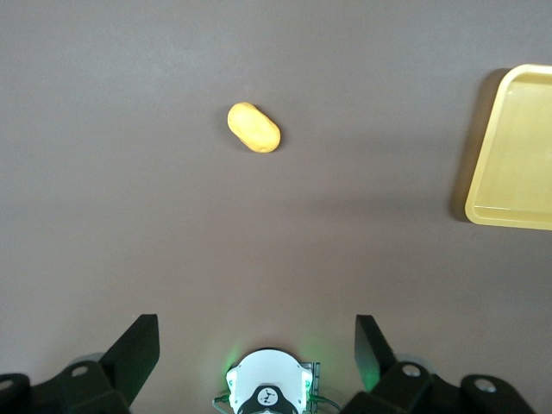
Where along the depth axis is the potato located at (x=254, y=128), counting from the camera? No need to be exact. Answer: 50 cm or so.
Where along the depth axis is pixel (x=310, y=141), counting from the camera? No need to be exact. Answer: 56 cm or so.
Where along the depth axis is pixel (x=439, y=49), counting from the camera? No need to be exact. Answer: 51 cm or so.
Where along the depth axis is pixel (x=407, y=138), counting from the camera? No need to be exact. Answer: 56 cm or so.
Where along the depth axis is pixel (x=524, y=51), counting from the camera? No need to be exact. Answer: 51 cm or so.
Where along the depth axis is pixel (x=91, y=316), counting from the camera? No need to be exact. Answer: 68 cm or so.
